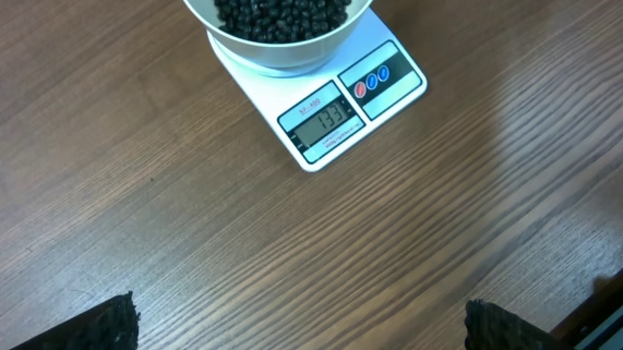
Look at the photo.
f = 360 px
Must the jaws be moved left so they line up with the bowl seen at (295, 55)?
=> Yes
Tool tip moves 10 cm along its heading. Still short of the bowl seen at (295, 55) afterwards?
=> Yes
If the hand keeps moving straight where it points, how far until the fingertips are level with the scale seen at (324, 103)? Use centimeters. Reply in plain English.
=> Projected onto the approach axis, the distance from the fingertips to the scale seen at (324, 103) comes to 26.7 cm.
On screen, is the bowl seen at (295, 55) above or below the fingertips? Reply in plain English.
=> The bowl seen at (295, 55) appears above the fingertips in the picture.
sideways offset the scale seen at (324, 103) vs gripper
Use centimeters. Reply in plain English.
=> With respect to the gripper tips, the lateral displacement of the scale seen at (324, 103) is 1.3 cm right.
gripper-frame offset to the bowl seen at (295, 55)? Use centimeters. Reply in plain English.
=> The fingertips will meet the bowl seen at (295, 55) after a gripper-frame move of 1.2 cm left, 4.7 cm up and 22.2 cm forward.
